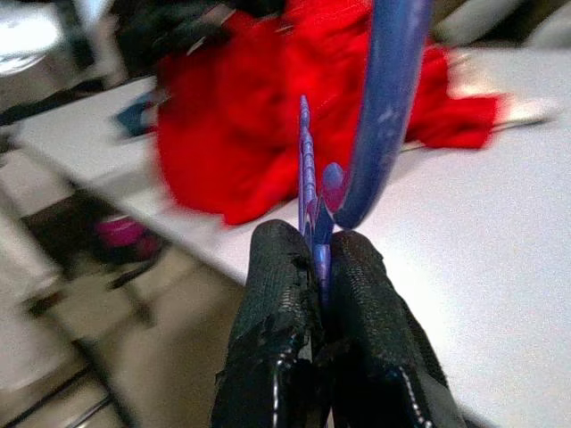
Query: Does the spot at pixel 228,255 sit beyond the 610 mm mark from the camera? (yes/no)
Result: no
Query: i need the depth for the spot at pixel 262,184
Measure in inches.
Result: 13.0 in
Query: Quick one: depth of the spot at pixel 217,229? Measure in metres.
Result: 0.325 m
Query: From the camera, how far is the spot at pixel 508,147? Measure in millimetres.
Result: 382 mm
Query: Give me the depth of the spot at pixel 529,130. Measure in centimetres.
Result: 40.7 cm
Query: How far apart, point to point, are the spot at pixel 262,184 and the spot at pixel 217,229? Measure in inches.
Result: 2.3 in
